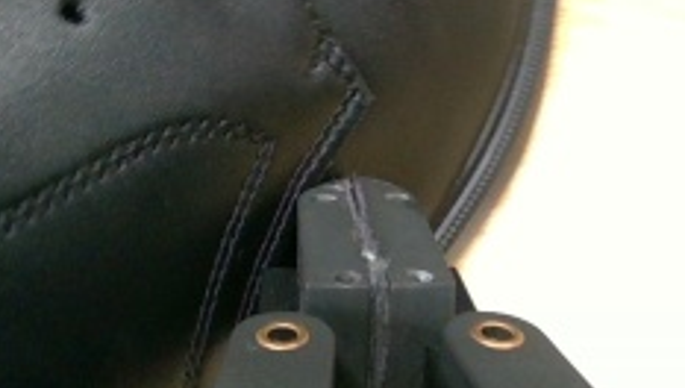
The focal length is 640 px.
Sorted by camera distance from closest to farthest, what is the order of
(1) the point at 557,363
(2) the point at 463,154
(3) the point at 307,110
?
(1) the point at 557,363
(3) the point at 307,110
(2) the point at 463,154

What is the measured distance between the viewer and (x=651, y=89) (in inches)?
5.70

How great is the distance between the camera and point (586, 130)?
0.475 feet

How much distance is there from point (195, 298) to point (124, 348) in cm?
1.2

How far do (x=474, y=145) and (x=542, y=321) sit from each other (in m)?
0.039

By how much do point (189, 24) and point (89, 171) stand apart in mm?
24

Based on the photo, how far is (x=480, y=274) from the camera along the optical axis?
139 millimetres

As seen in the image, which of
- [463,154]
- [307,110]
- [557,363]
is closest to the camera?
[557,363]

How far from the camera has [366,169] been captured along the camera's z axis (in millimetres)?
111

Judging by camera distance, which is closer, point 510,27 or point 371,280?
point 371,280

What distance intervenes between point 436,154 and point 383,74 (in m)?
0.025

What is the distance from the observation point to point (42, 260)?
70mm

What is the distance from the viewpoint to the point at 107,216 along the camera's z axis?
0.075 meters

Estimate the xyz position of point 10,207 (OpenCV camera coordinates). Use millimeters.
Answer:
(-36, 1, 68)

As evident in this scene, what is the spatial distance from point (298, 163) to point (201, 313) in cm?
2.6

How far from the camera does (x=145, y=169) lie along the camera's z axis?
0.078 m

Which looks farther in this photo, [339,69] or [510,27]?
[510,27]

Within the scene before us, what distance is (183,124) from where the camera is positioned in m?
0.081

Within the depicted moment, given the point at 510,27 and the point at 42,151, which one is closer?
the point at 42,151

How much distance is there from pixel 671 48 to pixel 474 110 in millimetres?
50

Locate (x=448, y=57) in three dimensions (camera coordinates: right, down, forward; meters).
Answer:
(0.020, -0.026, 0.122)

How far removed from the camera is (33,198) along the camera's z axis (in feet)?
0.227

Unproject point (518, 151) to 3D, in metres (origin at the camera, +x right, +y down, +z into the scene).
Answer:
(0.037, -0.009, 0.139)
